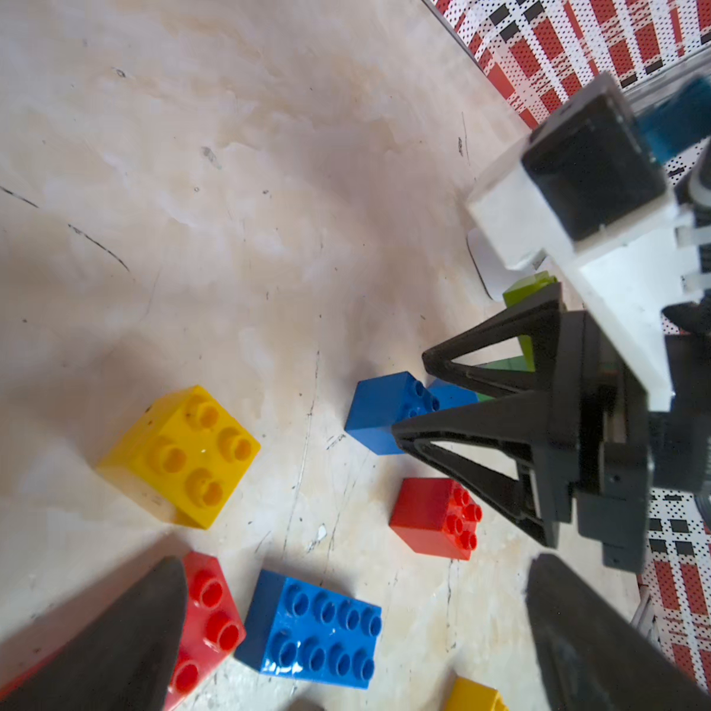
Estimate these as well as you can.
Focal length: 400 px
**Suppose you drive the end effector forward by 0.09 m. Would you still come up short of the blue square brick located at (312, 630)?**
No

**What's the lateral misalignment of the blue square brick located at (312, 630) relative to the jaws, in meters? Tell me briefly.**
Estimate: 0.018 m left.

